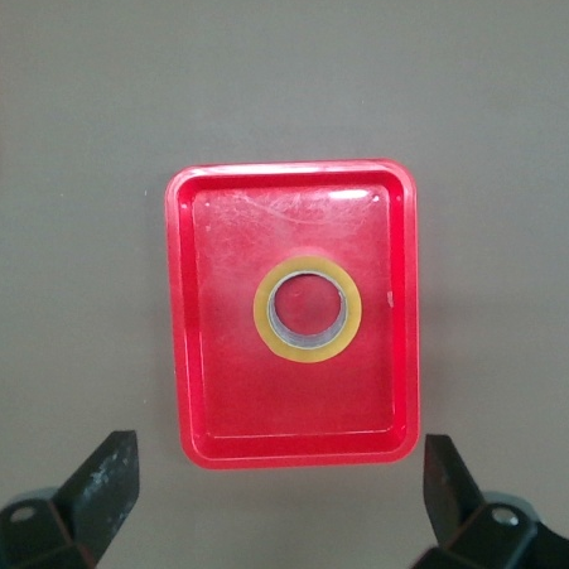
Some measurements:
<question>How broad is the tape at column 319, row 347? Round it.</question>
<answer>11 cm</answer>
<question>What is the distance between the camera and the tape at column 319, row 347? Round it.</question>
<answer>51 cm</answer>
